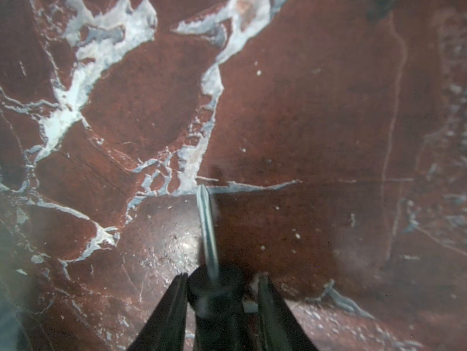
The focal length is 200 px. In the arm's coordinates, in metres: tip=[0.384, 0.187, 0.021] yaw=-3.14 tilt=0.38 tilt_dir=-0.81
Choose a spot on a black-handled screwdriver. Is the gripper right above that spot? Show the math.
Black-handled screwdriver: pixel (208, 231)
Where the gripper would land: (221, 285)
Gap right in the image ≈ -0.005 m
Gap up in the image ≈ 0.027 m
Image right, in the arm's axes = (cos(yaw), sin(yaw)) = (cos(-3.14), sin(-3.14)) = (-1.000, -0.002)
Image up, in the arm's axes = (-sin(yaw), cos(yaw)) = (0.002, -1.000)
Move = gap right · image right + gap up · image up = -0.005 · (-1.000, -0.002) + 0.027 · (0.002, -1.000) = (0.005, -0.027) m
Goal = tip + move = (0.384, 0.187) + (0.005, -0.027) = (0.389, 0.160) m
Length of the move = √(0.005² + (-0.027)²) = 0.027 m
Lined up (within 0.02 m)? 0.027 ≥ 0.02, so no
